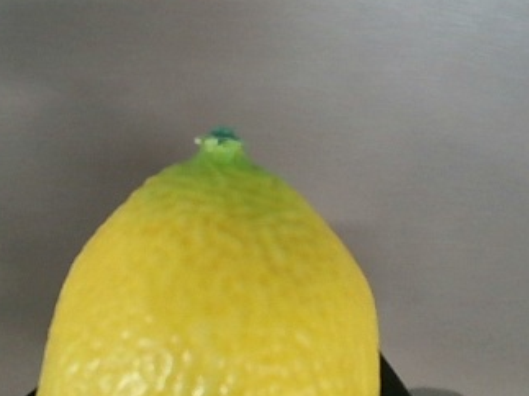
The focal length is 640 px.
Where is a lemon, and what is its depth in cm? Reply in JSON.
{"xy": [210, 367], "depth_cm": 9.2}
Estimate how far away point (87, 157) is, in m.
0.217
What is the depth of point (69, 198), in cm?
22.0
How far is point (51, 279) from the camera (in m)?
0.226
